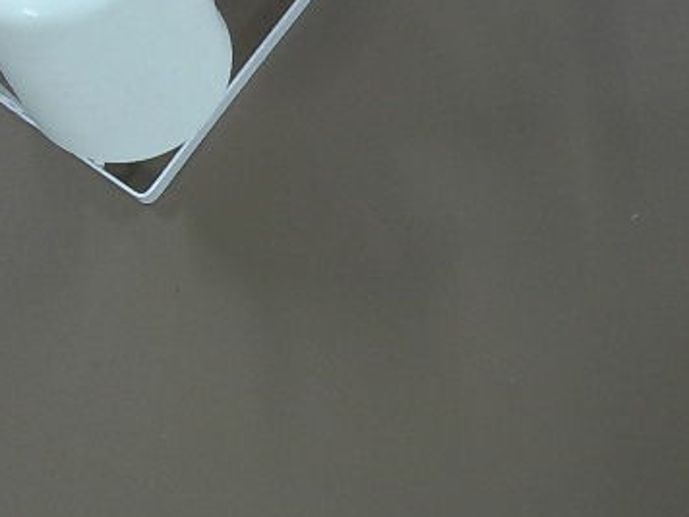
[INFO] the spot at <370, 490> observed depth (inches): 14.9
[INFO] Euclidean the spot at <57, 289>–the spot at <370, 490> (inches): 6.2
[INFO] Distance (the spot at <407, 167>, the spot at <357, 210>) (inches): 1.2
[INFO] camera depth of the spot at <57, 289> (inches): 15.2
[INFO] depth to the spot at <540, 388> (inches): 15.2
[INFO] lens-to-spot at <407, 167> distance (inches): 15.7
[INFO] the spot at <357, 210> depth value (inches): 15.5
